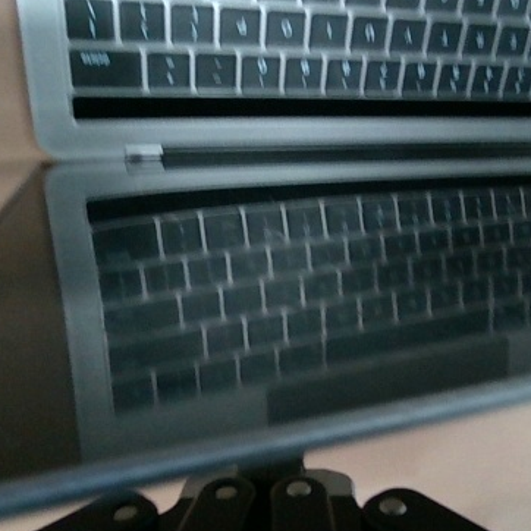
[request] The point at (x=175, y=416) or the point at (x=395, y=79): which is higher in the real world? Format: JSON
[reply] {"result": "point at (x=175, y=416)"}
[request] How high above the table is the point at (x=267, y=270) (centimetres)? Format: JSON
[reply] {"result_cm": 9.8}
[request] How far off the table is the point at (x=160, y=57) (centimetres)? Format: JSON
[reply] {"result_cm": 0.0}
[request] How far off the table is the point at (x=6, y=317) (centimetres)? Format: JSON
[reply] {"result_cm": 10.9}
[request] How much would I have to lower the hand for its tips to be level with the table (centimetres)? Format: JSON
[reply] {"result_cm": 13.1}
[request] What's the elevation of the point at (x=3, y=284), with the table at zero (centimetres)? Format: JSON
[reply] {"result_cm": 9.1}
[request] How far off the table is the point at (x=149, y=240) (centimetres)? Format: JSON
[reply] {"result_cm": 7.2}
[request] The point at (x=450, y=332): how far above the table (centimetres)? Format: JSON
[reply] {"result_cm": 13.9}
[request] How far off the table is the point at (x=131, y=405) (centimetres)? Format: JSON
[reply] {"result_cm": 14.8}
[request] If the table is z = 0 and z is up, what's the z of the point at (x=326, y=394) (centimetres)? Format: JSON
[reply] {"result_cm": 15.4}
